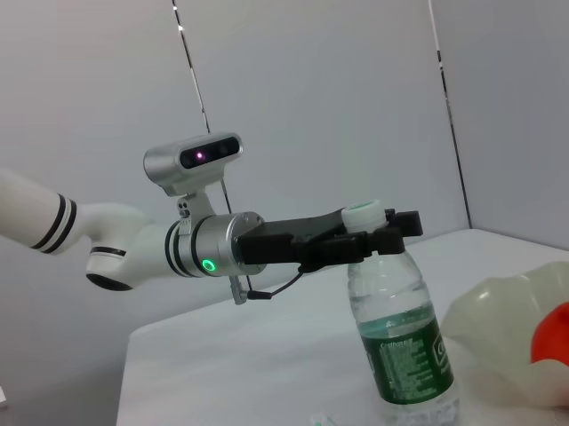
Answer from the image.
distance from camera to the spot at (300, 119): 86.2 cm
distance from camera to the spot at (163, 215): 83.7 cm
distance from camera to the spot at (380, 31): 87.0 cm
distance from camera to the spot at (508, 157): 79.4 cm
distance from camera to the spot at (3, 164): 77.5 cm
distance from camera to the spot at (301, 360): 58.7 cm
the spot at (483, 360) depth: 42.3 cm
